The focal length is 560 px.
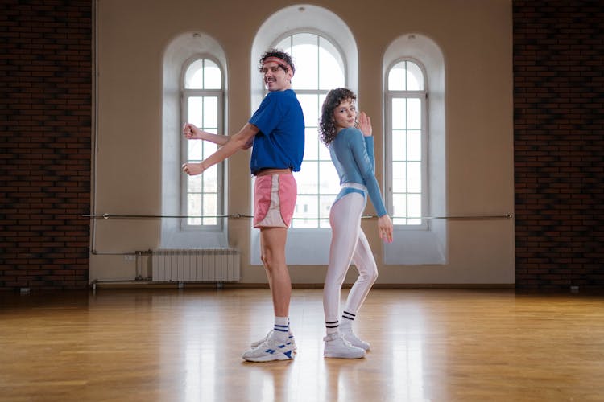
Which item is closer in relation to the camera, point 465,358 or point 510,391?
point 510,391

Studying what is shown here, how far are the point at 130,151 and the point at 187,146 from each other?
0.84 metres

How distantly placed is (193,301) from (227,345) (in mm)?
2123

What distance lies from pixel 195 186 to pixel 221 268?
1.26 meters

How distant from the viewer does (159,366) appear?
269 centimetres

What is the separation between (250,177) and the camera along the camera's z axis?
6301 mm

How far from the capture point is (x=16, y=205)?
6148 millimetres

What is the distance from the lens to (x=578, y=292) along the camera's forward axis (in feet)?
19.4

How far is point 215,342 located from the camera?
129 inches

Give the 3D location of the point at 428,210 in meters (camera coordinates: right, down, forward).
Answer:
(1.56, 0.11, 6.94)

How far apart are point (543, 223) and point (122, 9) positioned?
5.36m

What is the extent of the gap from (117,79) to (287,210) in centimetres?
430

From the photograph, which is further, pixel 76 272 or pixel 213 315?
pixel 76 272

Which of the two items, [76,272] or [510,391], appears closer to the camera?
[510,391]

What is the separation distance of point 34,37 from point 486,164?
5275 millimetres

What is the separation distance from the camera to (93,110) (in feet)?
20.5

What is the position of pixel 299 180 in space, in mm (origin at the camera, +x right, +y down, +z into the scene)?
(-26, -260, 7082)

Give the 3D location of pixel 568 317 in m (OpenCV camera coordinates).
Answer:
(2.01, 0.88, 4.21)

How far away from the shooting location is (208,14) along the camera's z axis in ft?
21.0

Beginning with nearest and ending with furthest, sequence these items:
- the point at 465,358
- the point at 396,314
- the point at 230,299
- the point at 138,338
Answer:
the point at 465,358 → the point at 138,338 → the point at 396,314 → the point at 230,299

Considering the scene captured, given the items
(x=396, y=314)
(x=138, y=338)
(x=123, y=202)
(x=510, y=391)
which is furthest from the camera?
(x=123, y=202)

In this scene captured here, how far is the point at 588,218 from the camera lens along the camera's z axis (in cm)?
634

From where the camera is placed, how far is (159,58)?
636 cm
